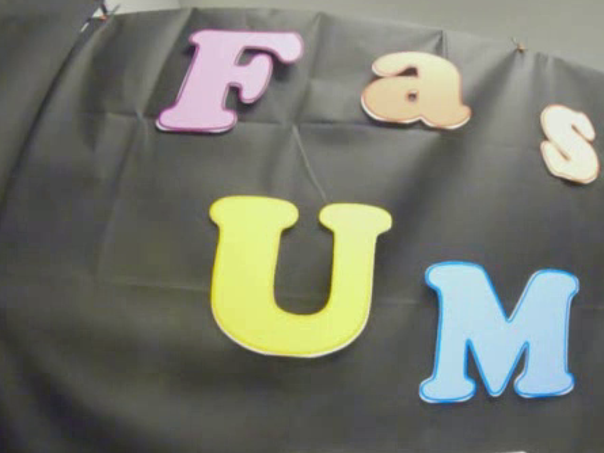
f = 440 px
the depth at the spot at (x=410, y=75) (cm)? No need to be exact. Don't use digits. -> one hundred two centimetres
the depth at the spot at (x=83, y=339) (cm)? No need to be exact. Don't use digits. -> seventy-five centimetres
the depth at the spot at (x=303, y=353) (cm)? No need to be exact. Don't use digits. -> seventy-six centimetres
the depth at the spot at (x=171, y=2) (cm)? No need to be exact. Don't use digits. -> two hundred twenty-six centimetres
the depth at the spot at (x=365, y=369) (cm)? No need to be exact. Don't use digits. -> seventy-six centimetres
